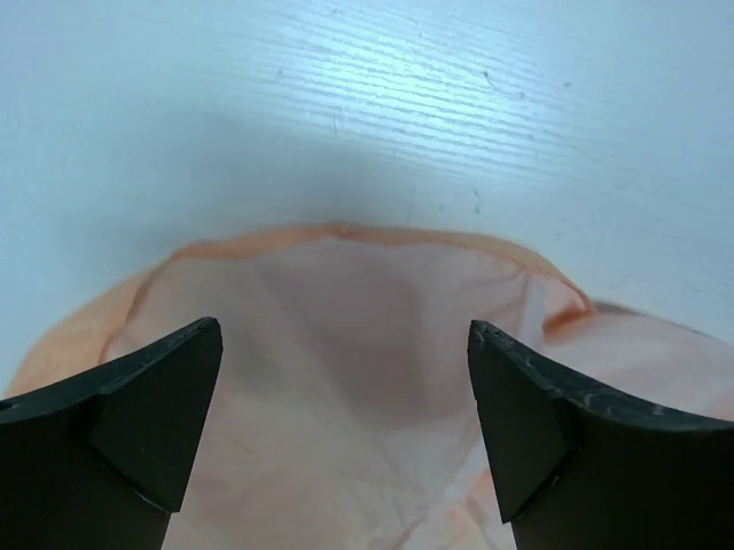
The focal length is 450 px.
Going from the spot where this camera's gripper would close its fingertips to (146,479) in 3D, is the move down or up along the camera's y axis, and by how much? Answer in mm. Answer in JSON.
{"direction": "down", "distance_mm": 27}

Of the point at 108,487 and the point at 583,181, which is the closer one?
the point at 108,487

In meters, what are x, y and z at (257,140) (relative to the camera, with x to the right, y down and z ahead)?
(-0.046, -0.063, 0.205)

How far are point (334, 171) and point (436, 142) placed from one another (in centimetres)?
4.8

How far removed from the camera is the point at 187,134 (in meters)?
0.204

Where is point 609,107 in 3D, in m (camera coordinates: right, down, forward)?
(0.113, -0.078, 0.201)

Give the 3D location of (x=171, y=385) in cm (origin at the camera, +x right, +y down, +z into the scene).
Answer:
(-4.6, 2.6, 11.1)

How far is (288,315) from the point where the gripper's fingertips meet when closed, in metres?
0.086

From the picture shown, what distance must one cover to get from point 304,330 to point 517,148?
0.136 meters

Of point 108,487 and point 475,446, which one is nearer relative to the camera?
point 108,487

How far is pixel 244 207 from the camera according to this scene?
0.214 metres

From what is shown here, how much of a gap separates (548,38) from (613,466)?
0.621ft

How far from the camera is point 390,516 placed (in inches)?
10.61

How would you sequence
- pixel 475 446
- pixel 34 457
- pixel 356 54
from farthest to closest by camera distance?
1. pixel 475 446
2. pixel 356 54
3. pixel 34 457

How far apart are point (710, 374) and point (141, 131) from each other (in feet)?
1.033

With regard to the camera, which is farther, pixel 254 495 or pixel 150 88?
pixel 254 495

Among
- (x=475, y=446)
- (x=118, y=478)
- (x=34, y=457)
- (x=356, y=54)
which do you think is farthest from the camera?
(x=475, y=446)

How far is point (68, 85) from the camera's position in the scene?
0.197 metres

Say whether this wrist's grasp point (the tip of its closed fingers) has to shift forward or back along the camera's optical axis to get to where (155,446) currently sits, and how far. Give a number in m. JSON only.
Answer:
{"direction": "back", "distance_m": 0.046}

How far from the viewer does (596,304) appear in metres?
0.229

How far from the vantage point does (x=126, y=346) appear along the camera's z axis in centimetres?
23.5

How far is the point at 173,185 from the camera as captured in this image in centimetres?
21.1

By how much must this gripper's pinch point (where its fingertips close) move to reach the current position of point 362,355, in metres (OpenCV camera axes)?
(0.008, 0.023, 0.088)

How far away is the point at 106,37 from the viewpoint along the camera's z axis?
0.192 metres

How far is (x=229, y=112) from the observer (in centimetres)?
20.1

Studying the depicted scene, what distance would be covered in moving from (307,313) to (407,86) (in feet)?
0.385

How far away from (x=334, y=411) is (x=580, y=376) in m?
0.172
